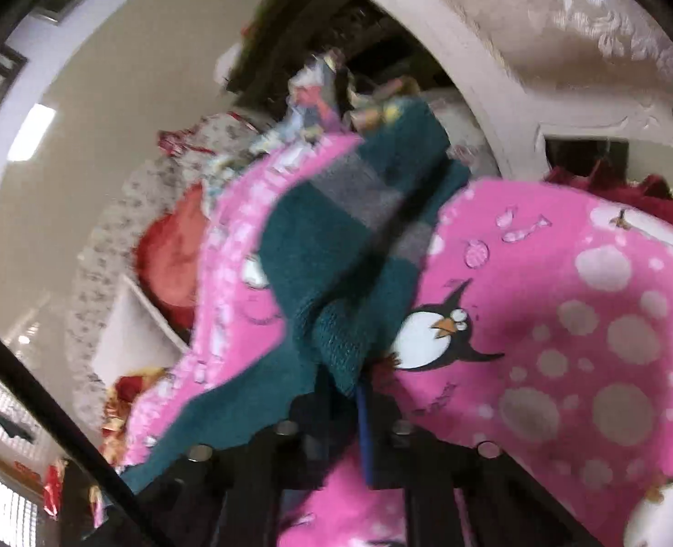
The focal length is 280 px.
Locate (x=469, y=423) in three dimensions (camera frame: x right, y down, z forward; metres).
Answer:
(0.049, 0.053, 0.083)

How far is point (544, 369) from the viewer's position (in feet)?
0.239

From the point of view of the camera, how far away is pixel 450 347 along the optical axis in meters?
0.106

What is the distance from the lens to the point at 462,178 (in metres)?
0.154

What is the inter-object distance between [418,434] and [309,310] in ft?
0.214

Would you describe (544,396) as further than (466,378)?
No

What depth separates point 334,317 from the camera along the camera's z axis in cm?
11.4

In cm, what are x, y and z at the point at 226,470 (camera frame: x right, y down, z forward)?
(-3.1, 5.4, 6.0)

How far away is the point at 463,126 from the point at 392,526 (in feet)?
1.029

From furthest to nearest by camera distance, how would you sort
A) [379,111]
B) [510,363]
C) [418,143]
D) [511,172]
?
[379,111] → [511,172] → [418,143] → [510,363]

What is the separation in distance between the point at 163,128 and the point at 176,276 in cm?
67.4

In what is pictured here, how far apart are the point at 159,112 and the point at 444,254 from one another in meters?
1.172

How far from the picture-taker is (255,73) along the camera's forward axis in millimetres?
675

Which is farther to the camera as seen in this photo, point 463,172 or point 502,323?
point 463,172

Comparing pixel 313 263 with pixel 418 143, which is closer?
pixel 313 263

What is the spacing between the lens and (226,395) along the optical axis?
152 millimetres

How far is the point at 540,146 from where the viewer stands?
0.521 ft

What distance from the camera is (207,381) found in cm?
30.1

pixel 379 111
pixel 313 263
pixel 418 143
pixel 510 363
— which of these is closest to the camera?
pixel 510 363

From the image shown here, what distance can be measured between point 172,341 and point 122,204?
1.455ft

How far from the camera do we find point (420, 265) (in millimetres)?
138

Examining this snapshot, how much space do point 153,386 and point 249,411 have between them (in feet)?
1.206

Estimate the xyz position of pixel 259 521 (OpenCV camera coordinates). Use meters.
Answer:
(-0.016, 0.051, 0.040)
